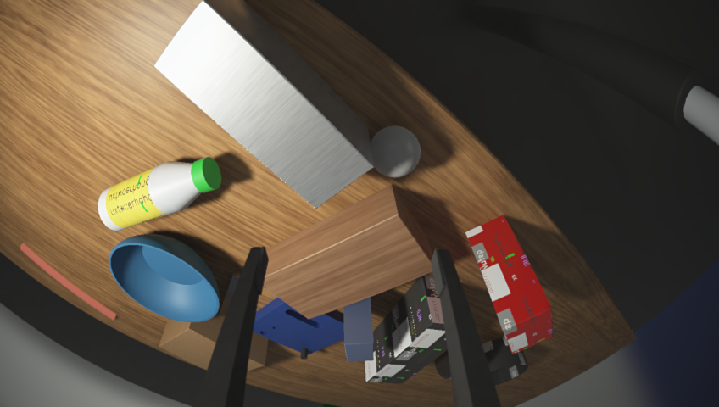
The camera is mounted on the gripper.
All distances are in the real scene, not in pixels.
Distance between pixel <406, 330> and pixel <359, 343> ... 9 cm
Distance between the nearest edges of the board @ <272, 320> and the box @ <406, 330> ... 3 cm
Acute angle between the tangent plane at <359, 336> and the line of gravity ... 0 deg
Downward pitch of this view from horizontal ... 52 deg
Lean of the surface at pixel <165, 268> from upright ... 90 deg
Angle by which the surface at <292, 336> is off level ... 0 deg
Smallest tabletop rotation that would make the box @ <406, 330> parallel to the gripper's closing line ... 70 deg
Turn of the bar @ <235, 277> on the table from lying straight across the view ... 61 deg
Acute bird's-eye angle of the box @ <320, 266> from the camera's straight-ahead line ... 61 deg
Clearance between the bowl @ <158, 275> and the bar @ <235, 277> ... 2 cm
